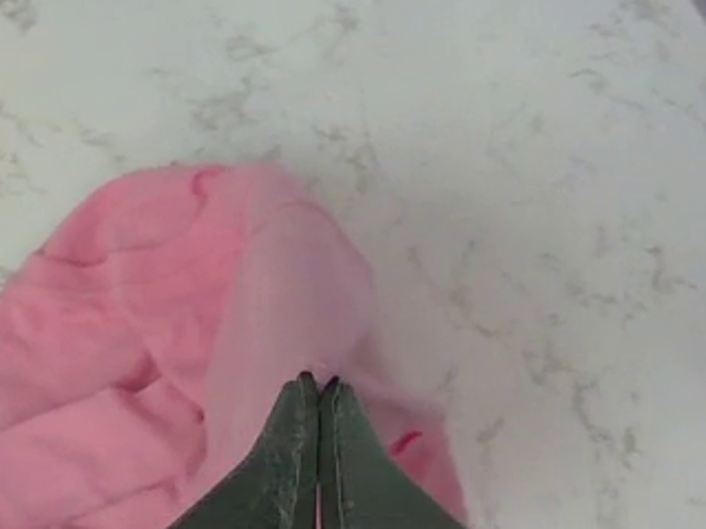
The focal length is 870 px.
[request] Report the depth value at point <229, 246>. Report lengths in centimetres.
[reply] 45.1 centimetres
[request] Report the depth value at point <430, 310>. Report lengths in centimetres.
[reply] 45.8 centimetres
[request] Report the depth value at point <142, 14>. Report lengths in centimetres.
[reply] 55.5 centimetres
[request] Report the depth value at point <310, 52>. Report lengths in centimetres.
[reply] 52.3 centimetres
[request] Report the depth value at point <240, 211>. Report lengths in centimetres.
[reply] 45.0 centimetres
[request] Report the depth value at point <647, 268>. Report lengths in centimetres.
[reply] 44.4 centimetres
